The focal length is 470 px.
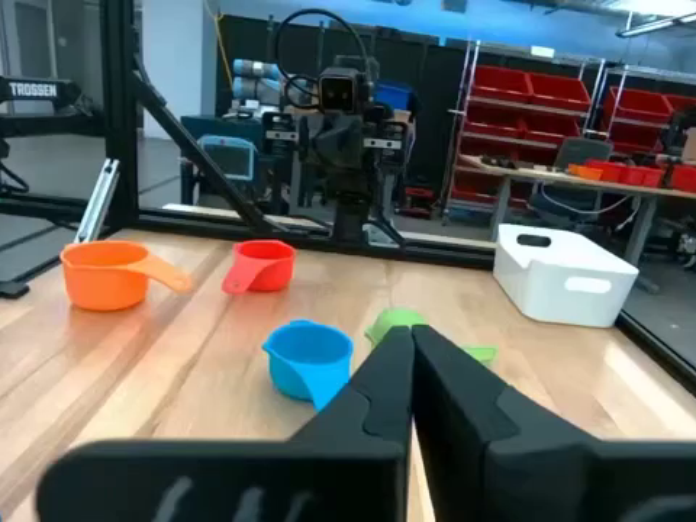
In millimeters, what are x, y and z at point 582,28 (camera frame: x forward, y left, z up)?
(4158, -2109, 2096)

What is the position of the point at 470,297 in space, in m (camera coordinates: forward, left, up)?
(0.631, -0.165, -0.050)

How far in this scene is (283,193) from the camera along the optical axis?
9.345ft

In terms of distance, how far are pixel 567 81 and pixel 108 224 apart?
3895mm

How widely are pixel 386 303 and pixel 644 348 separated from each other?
1.004 ft

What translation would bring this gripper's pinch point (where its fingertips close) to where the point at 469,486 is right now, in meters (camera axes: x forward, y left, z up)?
(-0.045, -0.003, -0.012)

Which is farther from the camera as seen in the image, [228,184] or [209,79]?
[209,79]

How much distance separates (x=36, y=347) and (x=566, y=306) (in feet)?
1.846

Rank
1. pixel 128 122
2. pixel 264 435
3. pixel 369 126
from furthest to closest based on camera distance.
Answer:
pixel 128 122 → pixel 369 126 → pixel 264 435

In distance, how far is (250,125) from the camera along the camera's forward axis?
259.0 cm

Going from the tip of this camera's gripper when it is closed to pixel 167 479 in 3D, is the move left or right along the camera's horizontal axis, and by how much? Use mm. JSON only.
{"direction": "left", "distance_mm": 28}

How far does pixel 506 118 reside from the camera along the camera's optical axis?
3752 millimetres

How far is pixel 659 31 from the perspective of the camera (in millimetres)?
4092

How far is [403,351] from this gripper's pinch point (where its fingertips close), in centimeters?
2.0

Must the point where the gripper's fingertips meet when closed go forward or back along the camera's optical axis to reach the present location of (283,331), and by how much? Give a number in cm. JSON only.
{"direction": "forward", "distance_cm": 29.8}

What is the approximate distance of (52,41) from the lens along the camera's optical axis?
4272 mm

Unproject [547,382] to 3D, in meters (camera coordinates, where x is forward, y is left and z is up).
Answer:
(0.450, -0.194, -0.118)

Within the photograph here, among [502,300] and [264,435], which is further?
[502,300]

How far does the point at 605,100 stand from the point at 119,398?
14.854 ft

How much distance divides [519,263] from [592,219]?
3.399 metres

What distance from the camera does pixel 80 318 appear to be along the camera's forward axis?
463mm

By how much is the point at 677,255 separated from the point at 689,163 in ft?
2.989

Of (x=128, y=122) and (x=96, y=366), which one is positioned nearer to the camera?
(x=96, y=366)

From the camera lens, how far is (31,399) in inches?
13.57

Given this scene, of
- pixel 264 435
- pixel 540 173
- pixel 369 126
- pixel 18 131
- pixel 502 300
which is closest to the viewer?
pixel 264 435

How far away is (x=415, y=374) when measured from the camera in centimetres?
8.4

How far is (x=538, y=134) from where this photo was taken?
12.060 ft
